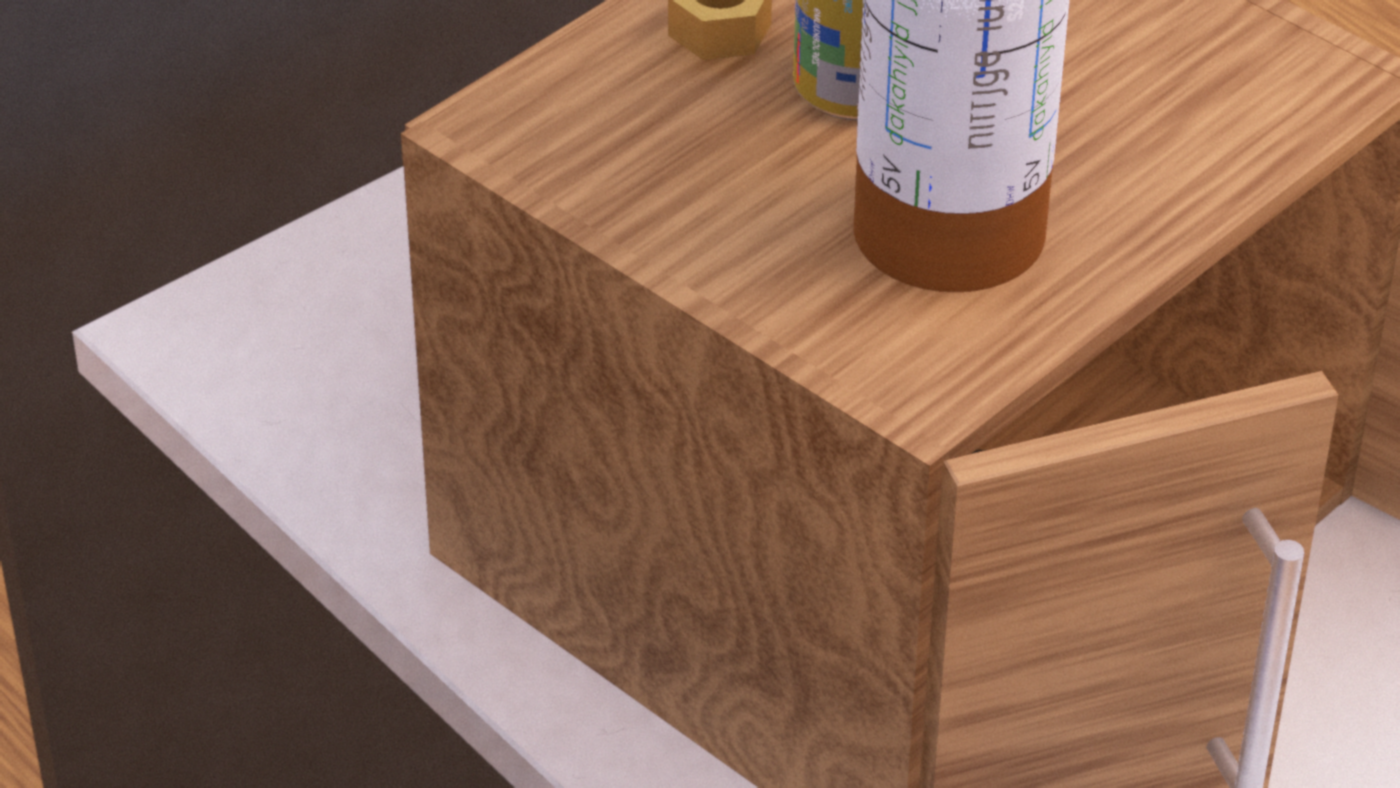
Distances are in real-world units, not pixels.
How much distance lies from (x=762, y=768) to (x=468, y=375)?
20.7cm

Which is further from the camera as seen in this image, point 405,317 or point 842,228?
point 405,317

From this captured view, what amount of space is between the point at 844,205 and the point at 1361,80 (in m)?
0.232

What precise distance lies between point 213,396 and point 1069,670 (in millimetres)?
490

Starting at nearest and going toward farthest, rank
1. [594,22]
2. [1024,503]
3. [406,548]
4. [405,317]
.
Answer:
[1024,503] → [594,22] → [406,548] → [405,317]

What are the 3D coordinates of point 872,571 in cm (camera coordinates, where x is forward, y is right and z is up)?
(132.2, 6.6, -6.8)

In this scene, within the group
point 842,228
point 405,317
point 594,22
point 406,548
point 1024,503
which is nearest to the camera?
point 1024,503

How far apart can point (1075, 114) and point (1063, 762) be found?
26.4 cm

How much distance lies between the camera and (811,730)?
1412 mm

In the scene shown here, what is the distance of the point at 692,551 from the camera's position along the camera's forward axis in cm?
140.7

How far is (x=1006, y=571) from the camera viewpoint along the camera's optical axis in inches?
51.02

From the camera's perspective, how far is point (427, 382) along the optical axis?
4.886 ft

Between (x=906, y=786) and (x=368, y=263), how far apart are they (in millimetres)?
470

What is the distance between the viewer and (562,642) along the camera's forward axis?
1.522 meters

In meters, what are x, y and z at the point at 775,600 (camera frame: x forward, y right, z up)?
(1.381, 0.030, -0.083)

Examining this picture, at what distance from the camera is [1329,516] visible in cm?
158.8

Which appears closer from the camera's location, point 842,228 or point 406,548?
point 842,228

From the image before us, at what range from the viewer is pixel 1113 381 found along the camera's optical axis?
1638mm

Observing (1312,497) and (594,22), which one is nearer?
(1312,497)

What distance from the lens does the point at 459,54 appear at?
6.212 ft

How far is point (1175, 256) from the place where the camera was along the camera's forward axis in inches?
53.10

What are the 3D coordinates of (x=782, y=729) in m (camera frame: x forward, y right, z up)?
(1.428, 0.034, -0.139)

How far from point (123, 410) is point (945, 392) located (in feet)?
1.748
